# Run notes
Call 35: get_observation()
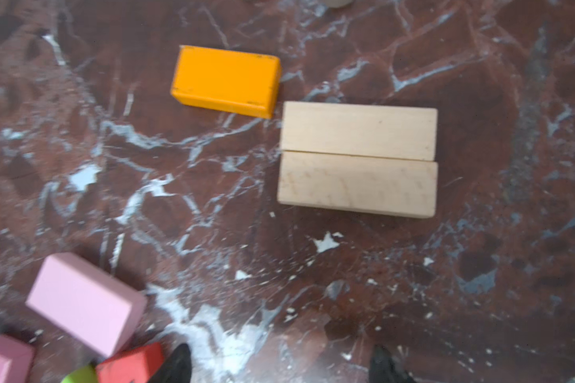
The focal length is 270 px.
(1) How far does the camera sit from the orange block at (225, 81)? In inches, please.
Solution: That's 5.9 inches.
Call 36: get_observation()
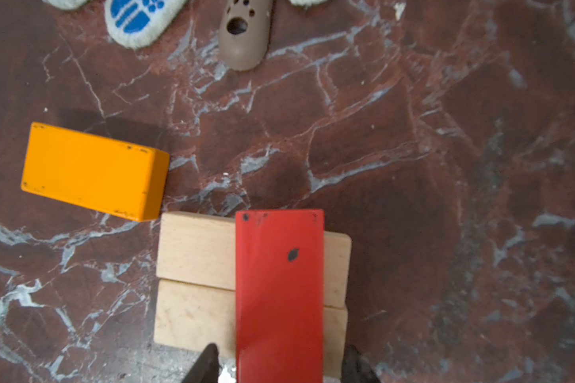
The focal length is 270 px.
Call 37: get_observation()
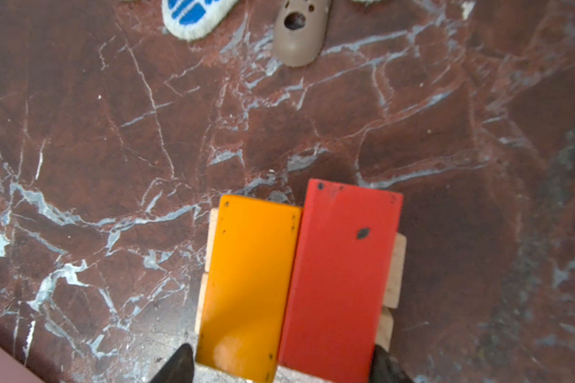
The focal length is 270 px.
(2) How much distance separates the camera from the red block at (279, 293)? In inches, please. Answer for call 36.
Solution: 3.4 inches or so.
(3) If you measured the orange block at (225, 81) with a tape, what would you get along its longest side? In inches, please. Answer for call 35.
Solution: About 2.4 inches, I think.
